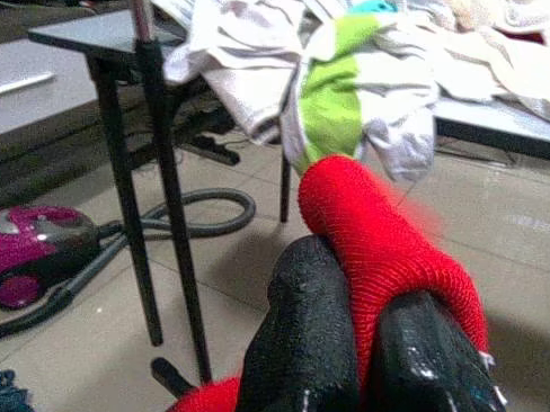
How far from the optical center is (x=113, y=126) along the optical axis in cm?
74.5

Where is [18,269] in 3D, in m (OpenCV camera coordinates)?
(-0.580, 0.146, 1.082)

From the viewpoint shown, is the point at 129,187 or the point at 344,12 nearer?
the point at 344,12

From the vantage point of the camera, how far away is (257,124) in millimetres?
448

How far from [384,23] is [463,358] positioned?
0.428 m

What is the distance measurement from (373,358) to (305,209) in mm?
40

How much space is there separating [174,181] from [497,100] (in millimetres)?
402

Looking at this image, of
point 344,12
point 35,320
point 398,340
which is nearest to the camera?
point 398,340

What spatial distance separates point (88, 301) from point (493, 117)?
3.464 ft

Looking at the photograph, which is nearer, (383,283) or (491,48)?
(383,283)

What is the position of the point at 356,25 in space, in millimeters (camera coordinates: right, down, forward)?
(78, -172, 437)

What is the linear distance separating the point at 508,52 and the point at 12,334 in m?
1.153

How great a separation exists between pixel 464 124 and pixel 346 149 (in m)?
0.107

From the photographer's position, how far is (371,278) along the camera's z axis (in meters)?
0.065

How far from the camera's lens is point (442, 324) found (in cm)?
6.1

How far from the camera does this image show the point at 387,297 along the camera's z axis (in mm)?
63

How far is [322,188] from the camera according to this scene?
9.0 centimetres

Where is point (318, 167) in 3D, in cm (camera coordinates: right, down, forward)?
(0.9, -0.8, 9.8)

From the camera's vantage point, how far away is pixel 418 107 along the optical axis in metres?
0.403

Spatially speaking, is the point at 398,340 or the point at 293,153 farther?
the point at 293,153

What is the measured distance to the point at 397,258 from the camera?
65 millimetres

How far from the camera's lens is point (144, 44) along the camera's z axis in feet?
1.664

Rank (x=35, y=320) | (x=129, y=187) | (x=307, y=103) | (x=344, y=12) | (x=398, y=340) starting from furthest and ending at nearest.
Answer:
(x=35, y=320) → (x=129, y=187) → (x=344, y=12) → (x=307, y=103) → (x=398, y=340)
